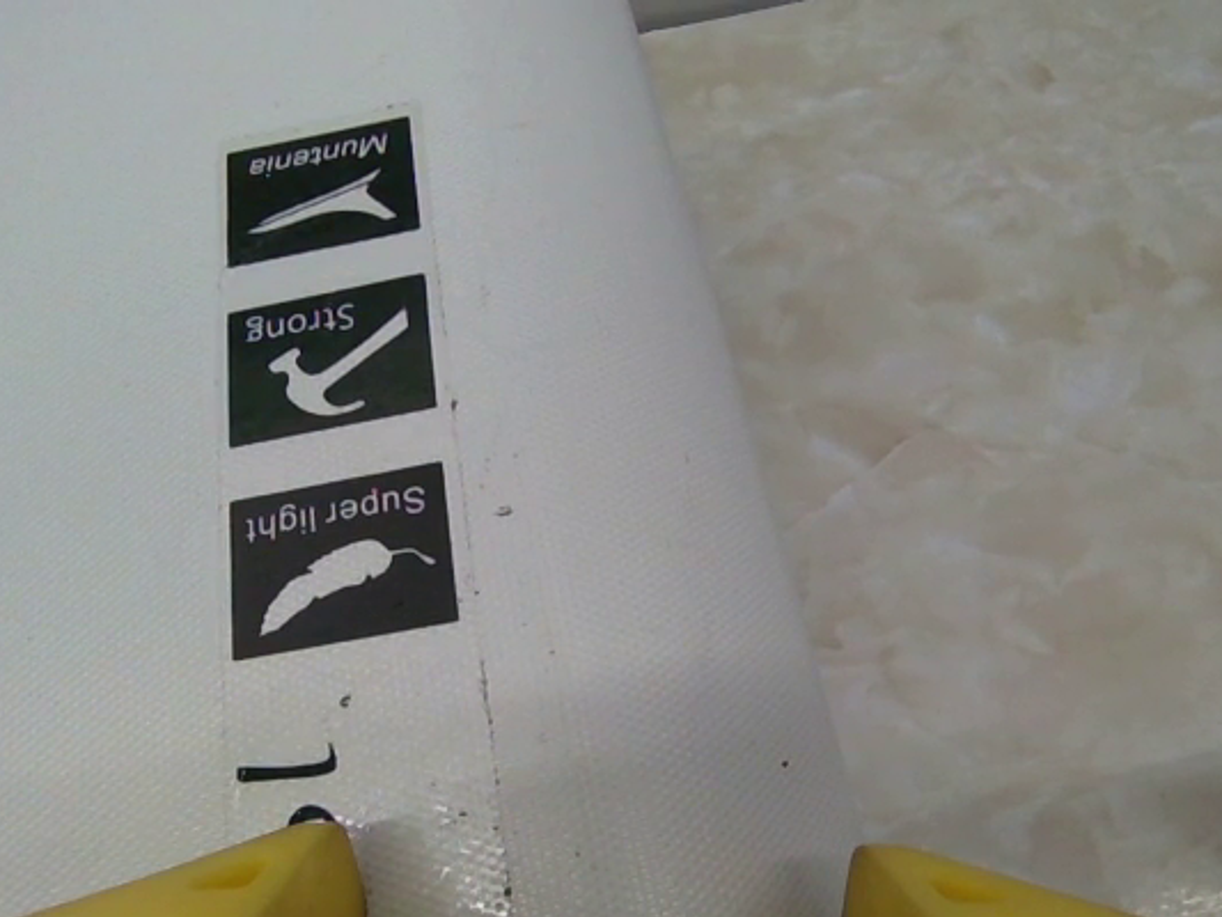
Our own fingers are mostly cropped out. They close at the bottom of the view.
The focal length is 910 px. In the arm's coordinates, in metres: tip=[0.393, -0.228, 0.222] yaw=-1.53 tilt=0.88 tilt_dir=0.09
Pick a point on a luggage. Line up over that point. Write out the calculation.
Luggage: at (562, 688)
Going straight down, the gripper lands at: (609, 896)
Offset right in the image ≈ -0.006 m
Offset up in the image ≈ 0.025 m
Image right, in the arm's axes = (cos(yaw), sin(yaw)) = (cos(-1.53), sin(-1.53)) = (0.041, -0.999)
Image up, in the arm's axes = (-sin(yaw), cos(yaw)) = (0.999, 0.041)
Move = offset right × image right + offset up × image up = -0.006 × (0.041, -0.999) + 0.025 × (0.999, 0.041) = (0.025, 0.007) m
New position = tip + move = (0.393, -0.228) + (0.025, 0.007) = (0.418, -0.221) m
Distance to move = √(0.025² + 0.007²) = 0.026 m
Already lined up (within 0.02 m)? 0.026 ≥ 0.02, so no
